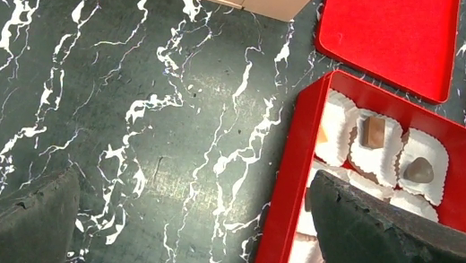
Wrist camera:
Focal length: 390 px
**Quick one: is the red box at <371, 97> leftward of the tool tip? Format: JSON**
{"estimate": false}

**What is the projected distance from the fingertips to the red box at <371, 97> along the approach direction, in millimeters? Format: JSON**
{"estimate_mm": 229}

